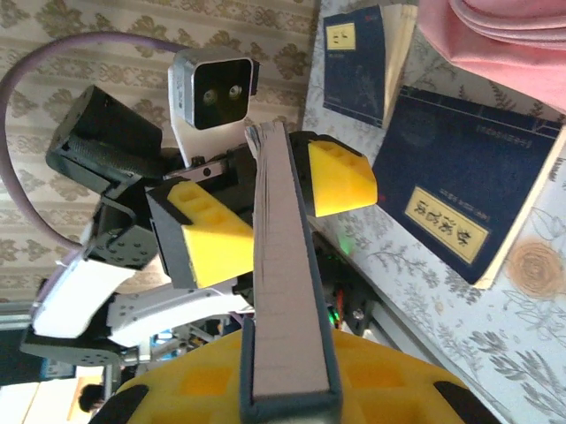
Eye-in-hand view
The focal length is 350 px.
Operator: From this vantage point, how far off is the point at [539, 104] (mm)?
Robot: 238 mm, roughly.
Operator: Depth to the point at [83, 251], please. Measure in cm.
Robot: 33.4 cm from the camera.
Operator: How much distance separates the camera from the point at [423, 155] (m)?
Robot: That's 0.335 m.
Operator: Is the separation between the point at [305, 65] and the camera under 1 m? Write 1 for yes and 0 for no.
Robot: 1
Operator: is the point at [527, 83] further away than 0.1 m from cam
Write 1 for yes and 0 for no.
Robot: 1
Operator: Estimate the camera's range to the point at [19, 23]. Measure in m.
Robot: Approximately 0.556 m.
